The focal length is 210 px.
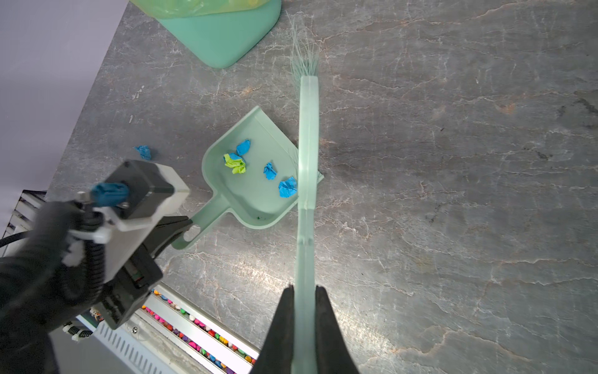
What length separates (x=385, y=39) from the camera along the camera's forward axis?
0.32 metres

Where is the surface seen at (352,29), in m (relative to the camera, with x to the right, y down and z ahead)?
(0.081, -0.228, 0.340)

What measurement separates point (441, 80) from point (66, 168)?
0.76 meters

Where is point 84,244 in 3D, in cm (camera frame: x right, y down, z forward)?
(-14.5, 4.0, 13.9)

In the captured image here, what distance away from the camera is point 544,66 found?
26.2 centimetres

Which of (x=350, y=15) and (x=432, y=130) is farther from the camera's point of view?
(x=350, y=15)

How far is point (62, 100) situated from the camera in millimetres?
499

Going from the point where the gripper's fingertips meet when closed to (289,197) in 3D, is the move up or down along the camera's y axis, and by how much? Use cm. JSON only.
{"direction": "up", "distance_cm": 2.7}

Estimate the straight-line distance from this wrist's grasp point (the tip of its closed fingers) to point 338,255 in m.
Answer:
0.21

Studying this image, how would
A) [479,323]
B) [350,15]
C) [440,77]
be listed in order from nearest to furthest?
[479,323] → [440,77] → [350,15]

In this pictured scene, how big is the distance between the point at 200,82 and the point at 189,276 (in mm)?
333

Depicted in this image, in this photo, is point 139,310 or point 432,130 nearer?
point 432,130

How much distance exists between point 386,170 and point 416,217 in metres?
0.07

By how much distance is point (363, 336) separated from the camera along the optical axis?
0.873 ft

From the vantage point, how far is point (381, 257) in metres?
0.28

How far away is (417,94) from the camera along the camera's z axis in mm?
297

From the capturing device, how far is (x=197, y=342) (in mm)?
326

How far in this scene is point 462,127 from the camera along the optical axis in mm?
275

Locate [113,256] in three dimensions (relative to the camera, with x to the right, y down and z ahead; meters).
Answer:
(-0.145, 0.055, 0.161)

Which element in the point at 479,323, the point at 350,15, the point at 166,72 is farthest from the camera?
the point at 166,72

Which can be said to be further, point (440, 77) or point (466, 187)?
point (440, 77)

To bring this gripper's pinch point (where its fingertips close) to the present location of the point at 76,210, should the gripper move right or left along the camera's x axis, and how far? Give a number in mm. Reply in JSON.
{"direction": "left", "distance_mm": 146}

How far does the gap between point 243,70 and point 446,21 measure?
32.8 cm

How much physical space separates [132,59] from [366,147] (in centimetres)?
55.1

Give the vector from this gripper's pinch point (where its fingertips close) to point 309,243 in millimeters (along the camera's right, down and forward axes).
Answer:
(4, -23, 1)

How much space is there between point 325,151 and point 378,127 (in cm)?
8.3

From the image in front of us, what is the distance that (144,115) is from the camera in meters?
0.43
